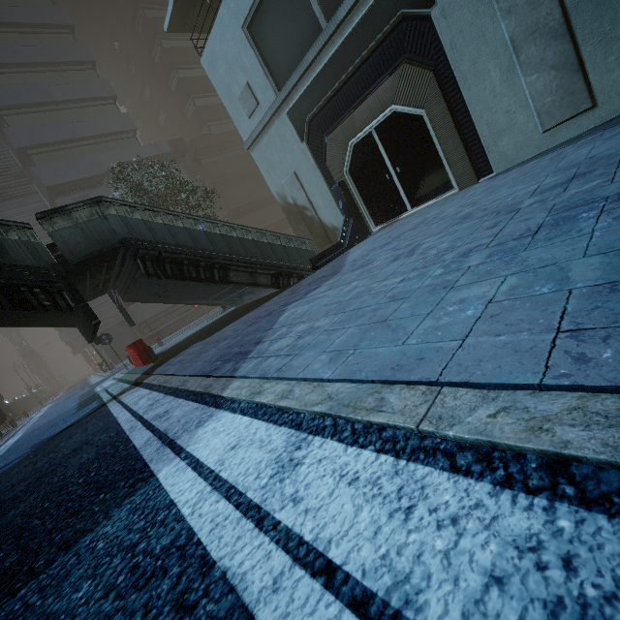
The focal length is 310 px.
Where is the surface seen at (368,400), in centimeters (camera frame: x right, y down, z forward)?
(32, 50, 169)

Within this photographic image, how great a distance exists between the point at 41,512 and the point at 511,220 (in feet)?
18.1

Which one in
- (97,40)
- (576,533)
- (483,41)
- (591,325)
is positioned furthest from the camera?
(97,40)

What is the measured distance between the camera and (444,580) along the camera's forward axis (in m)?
0.80

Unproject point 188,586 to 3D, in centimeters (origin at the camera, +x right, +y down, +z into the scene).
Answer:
(-47, 108, 121)

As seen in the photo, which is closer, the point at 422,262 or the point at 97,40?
the point at 422,262

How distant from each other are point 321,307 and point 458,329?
2.71 meters

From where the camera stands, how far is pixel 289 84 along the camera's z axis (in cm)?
1134

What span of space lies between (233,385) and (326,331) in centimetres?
114

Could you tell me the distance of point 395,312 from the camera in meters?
2.65

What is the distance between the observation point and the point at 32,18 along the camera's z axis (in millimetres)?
24188

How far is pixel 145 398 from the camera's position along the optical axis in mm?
5352

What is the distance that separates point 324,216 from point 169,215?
7185 millimetres

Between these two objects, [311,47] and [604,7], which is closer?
[604,7]

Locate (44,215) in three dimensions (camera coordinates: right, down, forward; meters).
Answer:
(-5.47, -1.94, 6.38)

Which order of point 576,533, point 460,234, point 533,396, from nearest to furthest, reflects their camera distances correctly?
point 576,533
point 533,396
point 460,234

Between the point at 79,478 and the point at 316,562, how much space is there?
3.33m

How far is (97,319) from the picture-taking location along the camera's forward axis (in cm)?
665

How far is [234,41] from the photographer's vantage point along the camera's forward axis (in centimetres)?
1206

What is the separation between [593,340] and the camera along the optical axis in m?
1.21

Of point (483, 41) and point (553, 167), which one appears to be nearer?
point (553, 167)

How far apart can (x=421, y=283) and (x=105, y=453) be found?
12.9ft

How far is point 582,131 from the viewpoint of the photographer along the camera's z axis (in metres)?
7.11
